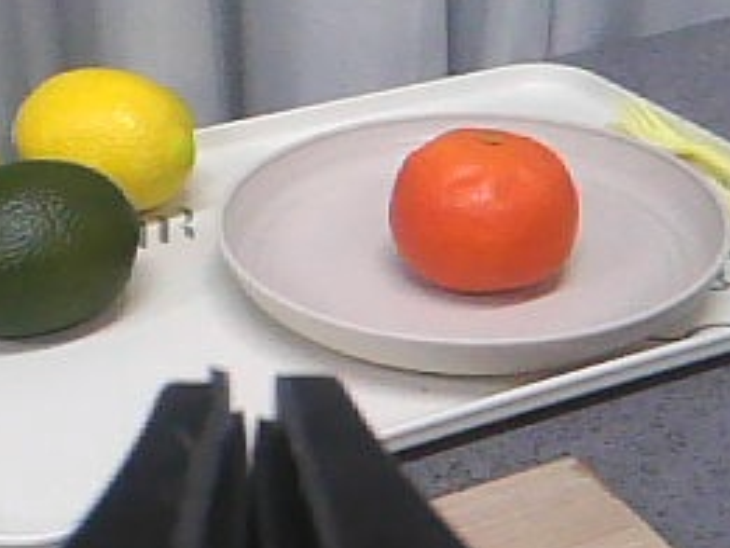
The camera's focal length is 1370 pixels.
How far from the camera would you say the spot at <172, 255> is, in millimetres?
573 mm
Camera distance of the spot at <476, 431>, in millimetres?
469 mm
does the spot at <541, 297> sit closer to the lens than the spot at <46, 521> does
Nope
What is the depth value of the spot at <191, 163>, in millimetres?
595 mm
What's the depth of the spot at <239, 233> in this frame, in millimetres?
557 mm
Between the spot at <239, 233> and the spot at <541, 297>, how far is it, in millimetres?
123 mm
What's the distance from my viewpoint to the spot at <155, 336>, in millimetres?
517 mm
